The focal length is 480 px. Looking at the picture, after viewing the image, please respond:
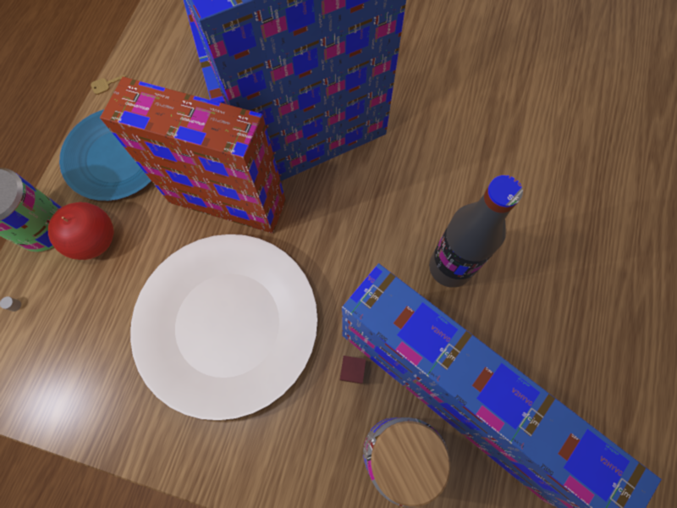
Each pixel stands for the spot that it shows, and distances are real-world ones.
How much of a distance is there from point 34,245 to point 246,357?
323 mm

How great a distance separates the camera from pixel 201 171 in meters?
0.54

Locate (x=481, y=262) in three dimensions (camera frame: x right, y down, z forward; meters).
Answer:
(0.163, 0.010, 0.542)

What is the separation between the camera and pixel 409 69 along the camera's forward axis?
75.3 cm

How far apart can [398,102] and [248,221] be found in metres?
0.30

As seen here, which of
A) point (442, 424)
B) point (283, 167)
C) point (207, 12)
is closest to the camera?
point (207, 12)

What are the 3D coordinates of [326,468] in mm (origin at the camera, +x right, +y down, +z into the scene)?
(-15, 256, 570)

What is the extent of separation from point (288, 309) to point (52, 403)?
316 mm

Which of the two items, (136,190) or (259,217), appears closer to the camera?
(259,217)

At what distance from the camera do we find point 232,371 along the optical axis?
1.980 ft

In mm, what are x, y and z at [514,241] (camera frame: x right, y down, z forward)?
(243, -17, 659)

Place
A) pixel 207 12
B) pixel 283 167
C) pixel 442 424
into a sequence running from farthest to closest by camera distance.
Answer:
pixel 283 167
pixel 442 424
pixel 207 12

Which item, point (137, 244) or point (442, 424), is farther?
point (137, 244)

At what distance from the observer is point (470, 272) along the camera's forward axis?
0.57 metres

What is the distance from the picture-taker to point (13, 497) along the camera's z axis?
3.700ft

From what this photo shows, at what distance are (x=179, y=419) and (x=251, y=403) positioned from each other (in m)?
0.10

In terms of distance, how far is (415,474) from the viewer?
447 millimetres

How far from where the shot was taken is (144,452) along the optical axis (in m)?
0.58

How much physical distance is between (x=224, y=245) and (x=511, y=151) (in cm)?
43.6

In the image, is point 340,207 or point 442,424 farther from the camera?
point 340,207

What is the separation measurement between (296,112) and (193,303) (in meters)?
0.28

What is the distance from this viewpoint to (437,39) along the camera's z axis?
30.38 inches

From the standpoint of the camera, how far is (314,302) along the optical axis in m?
0.61
